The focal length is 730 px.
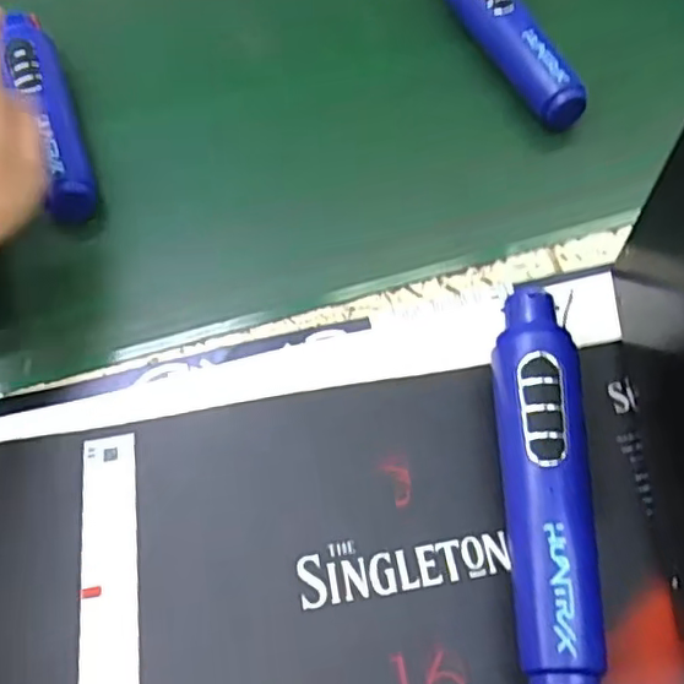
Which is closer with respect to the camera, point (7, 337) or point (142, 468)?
point (142, 468)

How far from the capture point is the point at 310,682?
0.29m

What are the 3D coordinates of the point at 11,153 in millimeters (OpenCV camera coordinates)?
(-156, -89, 343)

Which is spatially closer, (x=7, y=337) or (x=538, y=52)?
(x=7, y=337)

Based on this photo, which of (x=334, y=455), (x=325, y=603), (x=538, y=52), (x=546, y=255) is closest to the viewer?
(x=325, y=603)

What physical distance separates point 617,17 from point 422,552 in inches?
22.62

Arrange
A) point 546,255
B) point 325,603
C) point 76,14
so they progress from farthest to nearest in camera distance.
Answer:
1. point 76,14
2. point 546,255
3. point 325,603

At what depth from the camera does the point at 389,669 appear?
0.29 metres

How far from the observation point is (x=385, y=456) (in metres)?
0.34

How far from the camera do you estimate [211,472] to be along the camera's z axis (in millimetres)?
340

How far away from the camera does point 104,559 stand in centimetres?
32.0

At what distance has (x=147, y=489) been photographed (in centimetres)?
33.7

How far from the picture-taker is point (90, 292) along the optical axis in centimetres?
43.9

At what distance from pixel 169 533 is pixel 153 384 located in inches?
2.99

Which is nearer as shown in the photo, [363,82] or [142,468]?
[142,468]

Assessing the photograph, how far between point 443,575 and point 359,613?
0.04 meters

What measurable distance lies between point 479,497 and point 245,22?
378 mm

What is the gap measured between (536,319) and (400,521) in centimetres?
11.5

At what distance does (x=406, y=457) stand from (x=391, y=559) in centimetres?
4.7

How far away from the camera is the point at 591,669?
268 millimetres

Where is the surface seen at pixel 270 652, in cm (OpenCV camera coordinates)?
(-2.9, 12.7, 29.9)

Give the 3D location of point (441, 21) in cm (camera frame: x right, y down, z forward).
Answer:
(7.0, -22.5, 50.4)

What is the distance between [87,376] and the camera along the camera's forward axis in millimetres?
371
